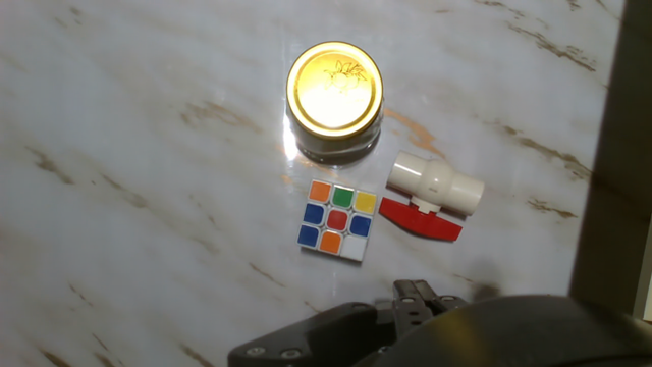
Operator: Is the jar at [334, 87] out past 0.6 metres from the camera? Yes or no?
Robot: no
Operator: camera to the cube at [338, 220] distance pls
(Unit: m) Reply in plain English.
Robot: The distance from the camera to the cube at [338, 220] comes out to 0.361 metres.
Operator: From where this photo was taken, how far away is the valve at [436, 189] (m)? Reply in plain English.
Robot: The camera is separated from the valve at [436, 189] by 0.383 metres.
